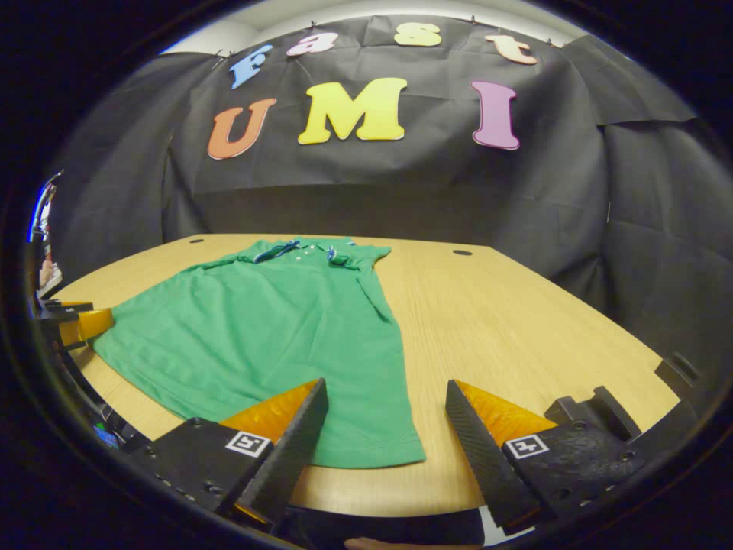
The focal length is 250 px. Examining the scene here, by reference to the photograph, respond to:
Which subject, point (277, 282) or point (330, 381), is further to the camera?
point (277, 282)

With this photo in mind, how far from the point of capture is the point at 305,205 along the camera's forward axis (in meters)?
0.745

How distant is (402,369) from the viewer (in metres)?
0.197

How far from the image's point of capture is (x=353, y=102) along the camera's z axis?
23.98 inches

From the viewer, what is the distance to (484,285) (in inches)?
15.68

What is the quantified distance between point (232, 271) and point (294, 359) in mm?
292

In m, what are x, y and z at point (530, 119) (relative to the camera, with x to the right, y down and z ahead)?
(0.505, -0.585, 0.491)

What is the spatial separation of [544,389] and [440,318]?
0.526 feet

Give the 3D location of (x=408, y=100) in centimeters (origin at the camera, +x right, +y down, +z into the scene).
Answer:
(11.4, -63.3, 57.5)

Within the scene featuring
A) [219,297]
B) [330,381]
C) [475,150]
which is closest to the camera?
[330,381]

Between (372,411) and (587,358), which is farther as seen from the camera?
(587,358)

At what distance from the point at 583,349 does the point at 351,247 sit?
0.536 m

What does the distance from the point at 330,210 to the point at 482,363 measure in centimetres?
67.9

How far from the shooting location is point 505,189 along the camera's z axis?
24.75 inches

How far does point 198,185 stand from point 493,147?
1.059 metres

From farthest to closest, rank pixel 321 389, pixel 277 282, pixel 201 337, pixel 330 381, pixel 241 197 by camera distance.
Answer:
1. pixel 241 197
2. pixel 277 282
3. pixel 201 337
4. pixel 330 381
5. pixel 321 389

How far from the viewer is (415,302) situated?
329 millimetres

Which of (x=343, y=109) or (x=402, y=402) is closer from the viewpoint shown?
(x=402, y=402)

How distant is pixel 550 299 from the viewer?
33.1 cm

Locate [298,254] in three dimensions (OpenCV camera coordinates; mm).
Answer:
(-150, -51, 522)

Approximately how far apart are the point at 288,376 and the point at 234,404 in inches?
2.29

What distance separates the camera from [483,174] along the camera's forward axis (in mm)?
623

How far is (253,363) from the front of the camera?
0.198 metres
